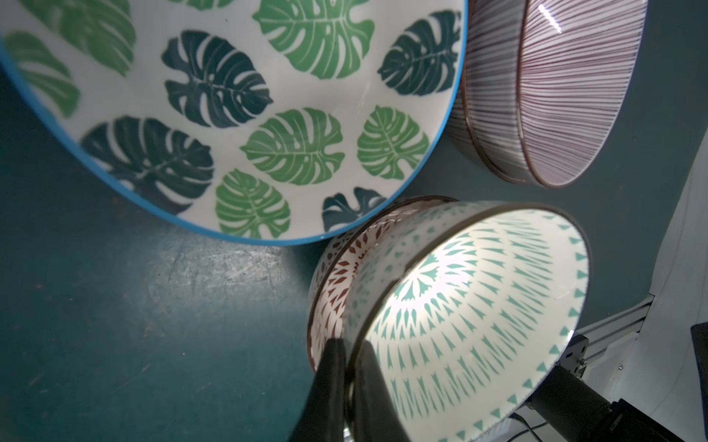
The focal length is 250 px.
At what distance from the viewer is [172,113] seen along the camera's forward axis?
8.9 centimetres

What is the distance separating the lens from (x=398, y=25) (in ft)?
0.319

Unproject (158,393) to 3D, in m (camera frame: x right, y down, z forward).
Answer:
(-0.116, 0.101, 0.149)

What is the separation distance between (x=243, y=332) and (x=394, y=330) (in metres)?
0.097

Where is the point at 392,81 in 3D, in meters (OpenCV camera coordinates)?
(0.018, -0.052, 0.104)

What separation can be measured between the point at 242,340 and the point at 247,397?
47mm

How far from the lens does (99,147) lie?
6.3 centimetres

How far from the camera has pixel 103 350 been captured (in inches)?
5.19

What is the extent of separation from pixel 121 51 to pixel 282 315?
145mm

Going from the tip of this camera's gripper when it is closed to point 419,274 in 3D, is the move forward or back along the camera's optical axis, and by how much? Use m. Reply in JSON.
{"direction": "forward", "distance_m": 0.048}

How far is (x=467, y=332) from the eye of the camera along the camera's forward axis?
0.464 ft

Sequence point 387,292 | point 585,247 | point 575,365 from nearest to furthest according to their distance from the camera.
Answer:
1. point 387,292
2. point 585,247
3. point 575,365

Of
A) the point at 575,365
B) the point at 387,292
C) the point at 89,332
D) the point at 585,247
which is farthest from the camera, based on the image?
the point at 575,365

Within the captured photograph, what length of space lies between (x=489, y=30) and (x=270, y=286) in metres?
0.160

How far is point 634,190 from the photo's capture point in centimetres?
30.7

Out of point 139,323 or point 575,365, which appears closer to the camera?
point 139,323

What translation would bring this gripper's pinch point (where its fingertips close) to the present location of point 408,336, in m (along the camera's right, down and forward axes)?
(0.033, 0.014, 0.045)

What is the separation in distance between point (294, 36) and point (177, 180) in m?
0.076

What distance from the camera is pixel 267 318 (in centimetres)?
16.3

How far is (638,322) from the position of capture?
43.9 centimetres

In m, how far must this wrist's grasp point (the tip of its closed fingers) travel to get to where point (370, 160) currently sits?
0.072

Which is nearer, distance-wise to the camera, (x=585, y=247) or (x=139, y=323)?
(x=585, y=247)

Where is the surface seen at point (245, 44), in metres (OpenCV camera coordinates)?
(-0.043, -0.066, 0.103)

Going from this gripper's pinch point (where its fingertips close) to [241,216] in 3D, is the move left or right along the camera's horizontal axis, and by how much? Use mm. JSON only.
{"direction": "left", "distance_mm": 37}

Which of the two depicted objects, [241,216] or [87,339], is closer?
[241,216]

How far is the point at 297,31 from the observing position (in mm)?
108

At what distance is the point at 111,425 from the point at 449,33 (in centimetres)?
25.3
